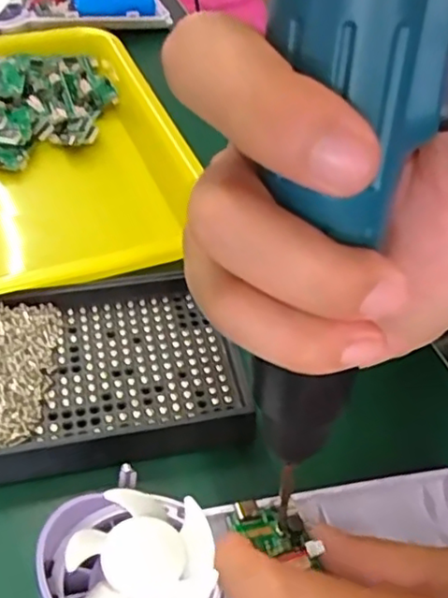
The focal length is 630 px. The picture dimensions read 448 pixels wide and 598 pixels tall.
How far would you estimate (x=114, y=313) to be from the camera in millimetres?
315

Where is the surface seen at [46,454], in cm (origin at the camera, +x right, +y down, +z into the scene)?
(-7.2, 6.4, 25.7)

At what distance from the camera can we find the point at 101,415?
276mm

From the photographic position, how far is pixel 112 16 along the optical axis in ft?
1.67

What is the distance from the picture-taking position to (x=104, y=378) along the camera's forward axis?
288 millimetres

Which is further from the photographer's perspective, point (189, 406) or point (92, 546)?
point (189, 406)

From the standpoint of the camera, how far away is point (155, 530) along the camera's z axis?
206 mm

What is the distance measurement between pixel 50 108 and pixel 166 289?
0.17m

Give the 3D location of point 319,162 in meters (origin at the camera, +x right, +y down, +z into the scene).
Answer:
(0.018, -0.026, 0.124)

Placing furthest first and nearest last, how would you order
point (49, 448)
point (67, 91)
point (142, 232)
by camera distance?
point (67, 91)
point (142, 232)
point (49, 448)

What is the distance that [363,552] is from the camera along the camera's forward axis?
0.21 meters

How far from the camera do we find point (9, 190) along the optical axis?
38.7 cm

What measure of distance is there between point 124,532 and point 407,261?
0.12m

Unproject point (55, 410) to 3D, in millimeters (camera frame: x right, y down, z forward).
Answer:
(-73, 49, 276)

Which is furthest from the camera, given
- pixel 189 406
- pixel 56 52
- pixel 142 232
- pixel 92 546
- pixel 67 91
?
pixel 56 52

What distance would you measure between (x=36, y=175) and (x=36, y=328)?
5.31 inches

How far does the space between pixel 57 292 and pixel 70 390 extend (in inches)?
2.15

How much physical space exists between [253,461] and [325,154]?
19.0cm

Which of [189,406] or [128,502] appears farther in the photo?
[189,406]

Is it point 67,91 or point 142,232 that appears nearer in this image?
point 142,232

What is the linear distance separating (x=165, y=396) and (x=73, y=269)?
0.272ft

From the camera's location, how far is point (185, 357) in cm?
30.0

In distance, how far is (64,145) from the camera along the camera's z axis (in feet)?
1.36
